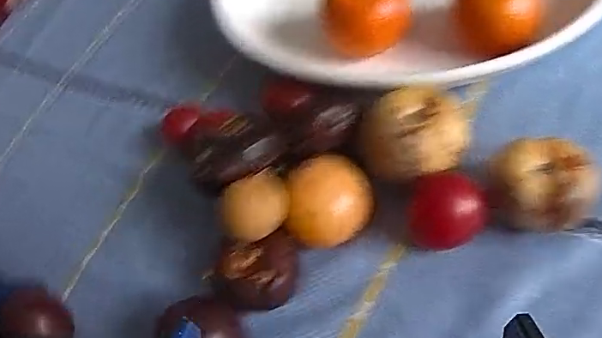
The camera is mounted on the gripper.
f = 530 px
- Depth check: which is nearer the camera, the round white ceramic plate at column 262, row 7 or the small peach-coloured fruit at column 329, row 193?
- The small peach-coloured fruit, I think.
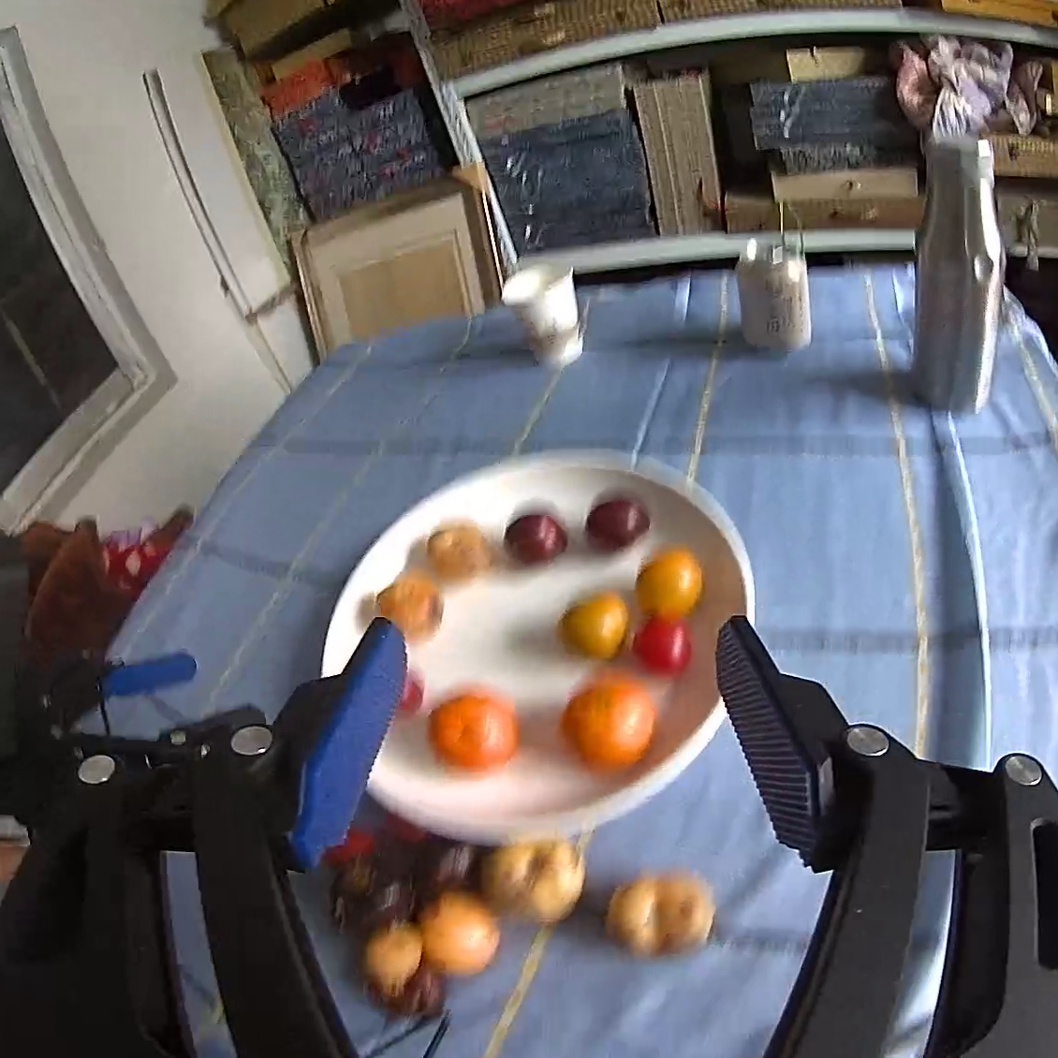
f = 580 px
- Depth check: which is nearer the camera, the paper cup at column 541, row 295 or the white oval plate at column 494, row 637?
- The white oval plate, I think.
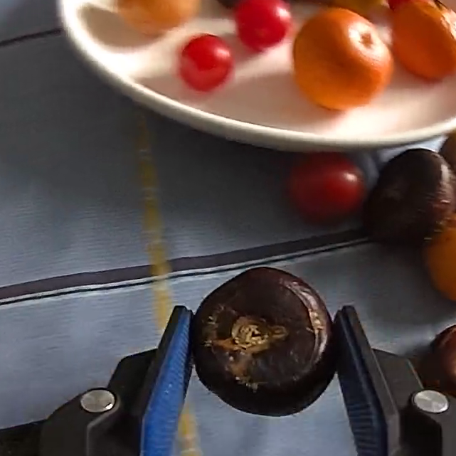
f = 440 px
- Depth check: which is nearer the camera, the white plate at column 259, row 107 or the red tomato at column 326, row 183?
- The red tomato, I think.
